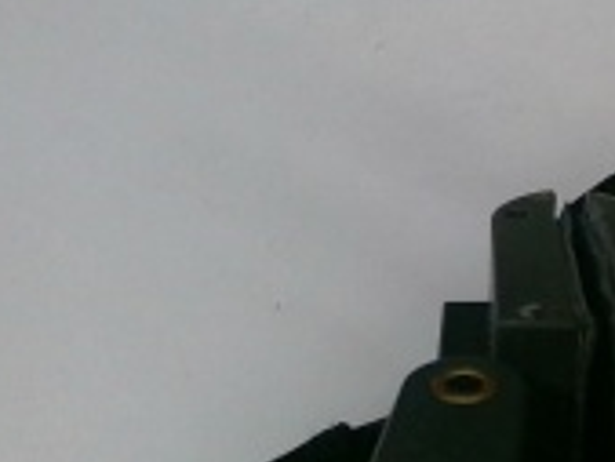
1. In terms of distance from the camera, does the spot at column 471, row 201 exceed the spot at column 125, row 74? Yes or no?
no
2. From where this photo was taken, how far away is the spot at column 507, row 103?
17.5 centimetres
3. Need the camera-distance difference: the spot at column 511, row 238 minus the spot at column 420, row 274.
-6.2 centimetres
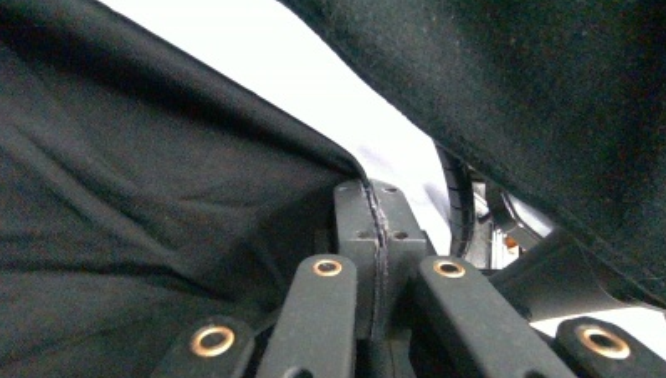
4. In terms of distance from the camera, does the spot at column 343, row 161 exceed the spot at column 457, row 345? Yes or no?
yes
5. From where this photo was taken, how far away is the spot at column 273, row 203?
14.5 centimetres
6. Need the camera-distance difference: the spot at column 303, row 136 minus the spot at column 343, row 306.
7.6 centimetres
